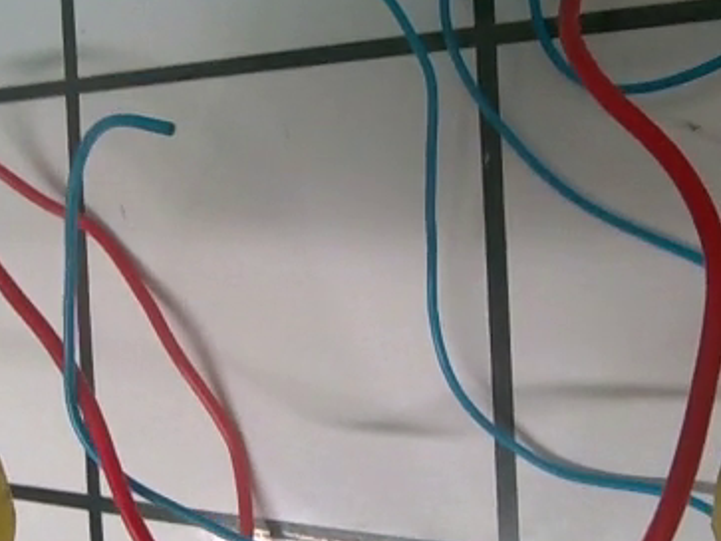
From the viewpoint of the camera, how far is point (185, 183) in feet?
0.567

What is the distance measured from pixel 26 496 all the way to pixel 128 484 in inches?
1.34

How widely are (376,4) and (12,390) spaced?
131 millimetres

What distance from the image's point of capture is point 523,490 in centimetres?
15.3

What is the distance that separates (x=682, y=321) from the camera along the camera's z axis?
139 millimetres

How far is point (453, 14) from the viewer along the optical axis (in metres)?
0.146

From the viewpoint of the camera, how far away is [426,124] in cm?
15.1

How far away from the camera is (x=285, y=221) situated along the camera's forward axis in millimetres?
165

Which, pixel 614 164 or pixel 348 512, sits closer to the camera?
pixel 614 164

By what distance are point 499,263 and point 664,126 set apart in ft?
0.125

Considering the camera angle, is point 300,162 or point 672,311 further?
point 300,162

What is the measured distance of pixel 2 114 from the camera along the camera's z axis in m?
0.190

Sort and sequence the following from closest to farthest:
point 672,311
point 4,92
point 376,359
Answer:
1. point 672,311
2. point 376,359
3. point 4,92

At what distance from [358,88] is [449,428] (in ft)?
0.228

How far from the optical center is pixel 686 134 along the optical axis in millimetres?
134

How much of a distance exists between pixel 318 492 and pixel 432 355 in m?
0.040

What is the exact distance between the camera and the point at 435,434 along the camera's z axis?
0.519 ft

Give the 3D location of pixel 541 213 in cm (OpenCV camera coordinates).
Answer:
(3.3, -1.1, 14.5)

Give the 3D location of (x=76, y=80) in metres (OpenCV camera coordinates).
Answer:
(-0.067, -0.045, 0.181)

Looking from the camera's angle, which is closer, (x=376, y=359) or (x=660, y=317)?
(x=660, y=317)

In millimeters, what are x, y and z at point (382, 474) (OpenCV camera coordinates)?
(4, 41, 163)

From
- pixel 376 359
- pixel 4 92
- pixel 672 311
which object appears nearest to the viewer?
pixel 672 311

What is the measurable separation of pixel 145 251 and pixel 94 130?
0.031 meters
